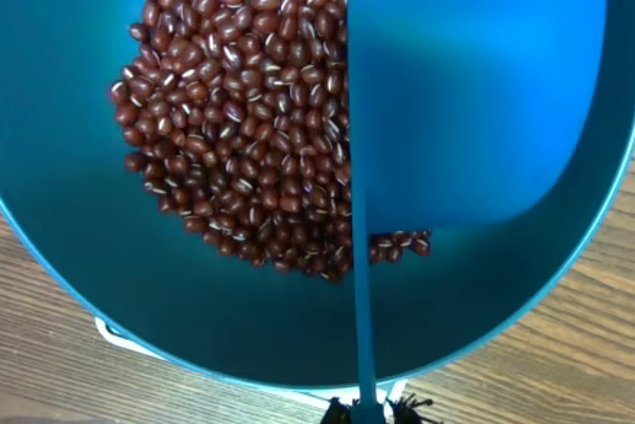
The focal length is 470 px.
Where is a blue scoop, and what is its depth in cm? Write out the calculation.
Pixel: (471, 70)
Edge pixels: (351, 116), (584, 116)
Size in pixels = 584 − 351 = 233 px
Actual size ≈ 7.0 cm
Distance from the camera = focal length × actual size ÷ size in pixels = 470 × 7.0 ÷ 233 = 14.1 cm
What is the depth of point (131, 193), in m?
0.15
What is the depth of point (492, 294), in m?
0.14
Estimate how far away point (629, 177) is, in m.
0.22
